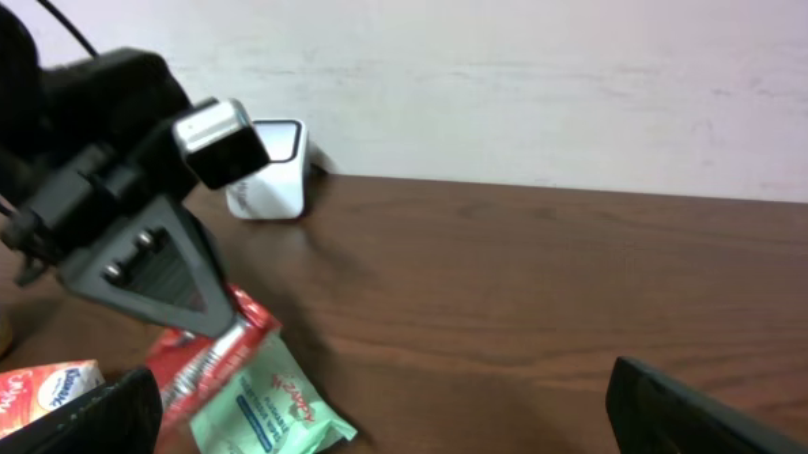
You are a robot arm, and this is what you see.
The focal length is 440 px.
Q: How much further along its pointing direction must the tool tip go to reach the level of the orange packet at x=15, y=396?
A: approximately 13.4 cm
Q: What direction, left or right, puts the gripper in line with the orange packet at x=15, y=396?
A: left
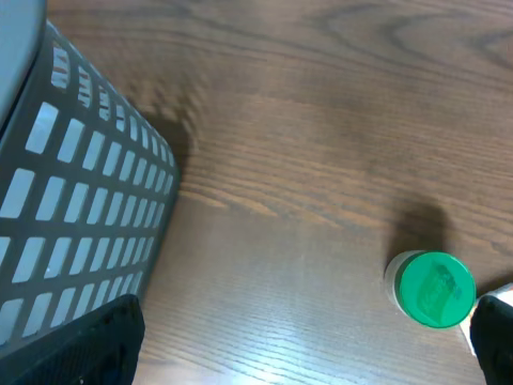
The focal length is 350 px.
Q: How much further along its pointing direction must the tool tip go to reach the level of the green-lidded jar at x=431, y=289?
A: approximately 16.3 cm
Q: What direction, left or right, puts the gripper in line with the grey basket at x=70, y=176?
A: left
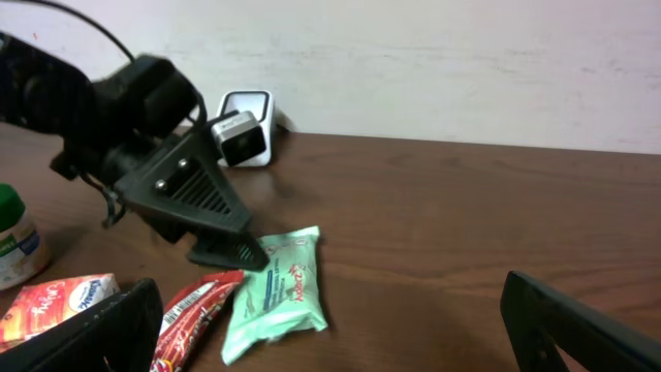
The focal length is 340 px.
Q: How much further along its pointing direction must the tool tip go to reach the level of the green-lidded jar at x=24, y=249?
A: approximately 18.5 cm
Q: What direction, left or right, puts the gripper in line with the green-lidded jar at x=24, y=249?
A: left
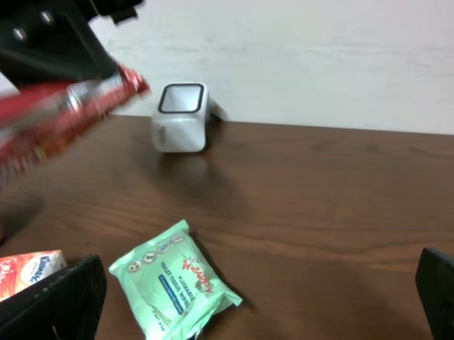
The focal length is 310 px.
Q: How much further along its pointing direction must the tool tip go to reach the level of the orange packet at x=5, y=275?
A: approximately 13.4 cm
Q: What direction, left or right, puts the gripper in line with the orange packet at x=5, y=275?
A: left
